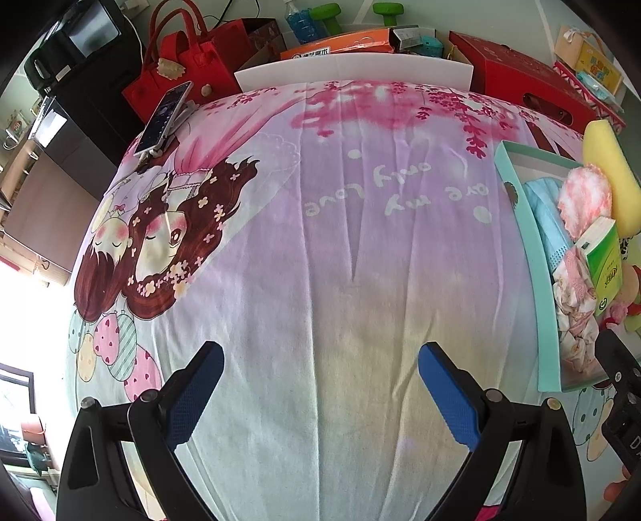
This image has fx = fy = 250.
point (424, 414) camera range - 133 mm
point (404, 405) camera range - 138 mm
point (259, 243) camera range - 200 mm
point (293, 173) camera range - 223 mm
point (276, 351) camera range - 166 mm
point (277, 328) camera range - 172 mm
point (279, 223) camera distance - 204 mm
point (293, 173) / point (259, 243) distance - 79 mm
